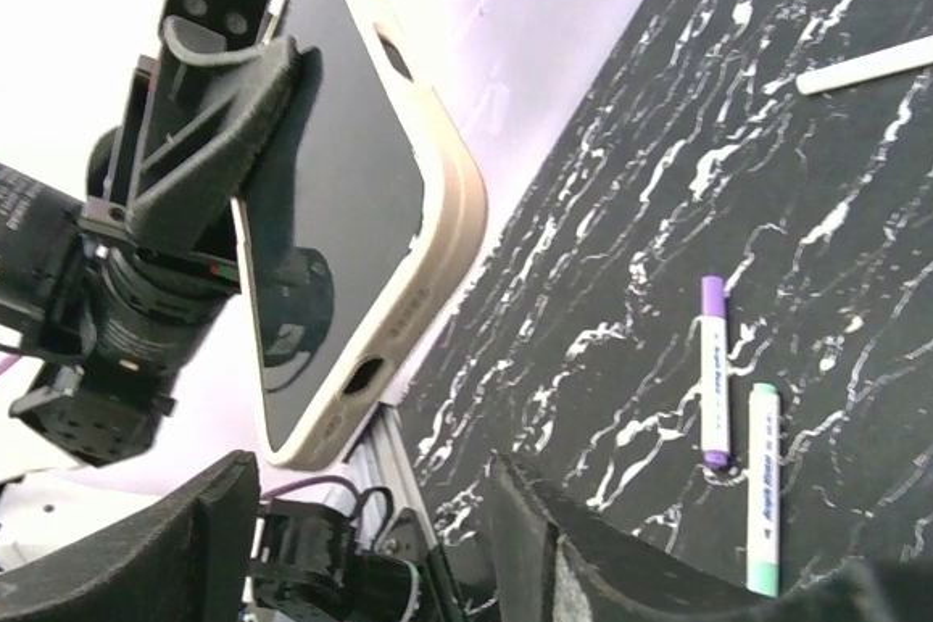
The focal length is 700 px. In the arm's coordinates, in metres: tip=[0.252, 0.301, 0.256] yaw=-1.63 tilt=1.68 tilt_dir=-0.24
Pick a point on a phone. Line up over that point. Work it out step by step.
Phone: at (361, 205)
Where the gripper would land: (370, 465)
Gap right in the picture ≈ 0.044 m
Gap up in the picture ≈ 0.013 m
Picture right, in the arm's axes = (cos(yaw), sin(yaw)) = (cos(-1.63), sin(-1.63)) = (-0.059, -0.998)
Picture up, in the arm's axes = (-sin(yaw), cos(yaw)) = (0.998, -0.059)
Move = gap right * picture right + gap up * picture up = 0.044 * (-0.059, -0.998) + 0.013 * (0.998, -0.059) = (0.010, -0.045) m
Target = tip + move = (0.252, 0.301) + (0.010, -0.045) = (0.262, 0.256) m
Distance to move = sqrt(0.010^2 + (-0.045)^2) = 0.046 m
Lined up before the move (within 0.02 m)? 0.046 >= 0.02, so no
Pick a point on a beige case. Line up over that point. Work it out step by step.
Beige case: at (432, 271)
Where the gripper would land: (370, 465)
Gap right in the picture ≈ 0.051 m
Gap up in the picture ≈ -0.012 m (measured in the arm's xy plane; from this camera angle, the point appears above the landing spot)
Picture right, in the arm's axes = (cos(yaw), sin(yaw)) = (cos(-1.63), sin(-1.63)) = (-0.059, -0.998)
Picture up, in the arm's axes = (-sin(yaw), cos(yaw)) = (0.998, -0.059)
Move = gap right * picture right + gap up * picture up = 0.051 * (-0.059, -0.998) + (-0.012) * (0.998, -0.059) = (-0.015, -0.050) m
Target = tip + move = (0.252, 0.301) + (-0.015, -0.050) = (0.237, 0.251) m
Distance to move = sqrt((-0.015)^2 + (-0.050)^2) = 0.052 m
Lined up before the move (within 0.02 m)? 0.052 >= 0.02, so no
